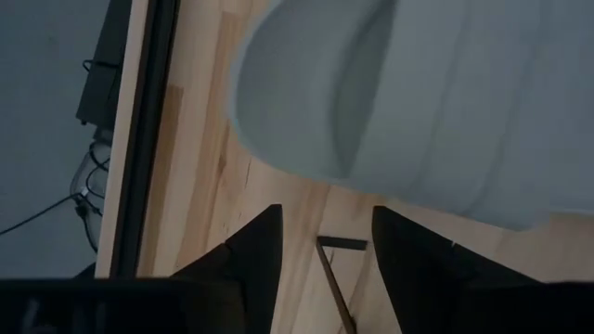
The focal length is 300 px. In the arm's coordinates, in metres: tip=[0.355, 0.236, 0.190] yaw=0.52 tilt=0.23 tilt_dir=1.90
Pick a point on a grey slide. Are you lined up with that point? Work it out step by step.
Grey slide: pixel (419, 102)
Spot straight below the gripper: (301, 164)
Gap right in the image ≈ 0.034 m
Gap up in the image ≈ 0.043 m
Image right, in the arm's axes = (cos(yaw), sin(yaw)) = (cos(0.52), sin(0.52)) = (0.868, 0.497)
Image up, in the arm's axes = (-sin(yaw), cos(yaw)) = (-0.497, 0.868)
Move = gap right * image right + gap up * image up = 0.034 * (0.868, 0.497) + 0.043 * (-0.497, 0.868) = (0.008, 0.054) m
New position = tip + move = (0.355, 0.236) + (0.008, 0.054) = (0.363, 0.290) m
Length of the move = sqrt(0.008^2 + 0.054^2) = 0.055 m
Lined up (within 0.02 m)? 0.055 >= 0.02, so no
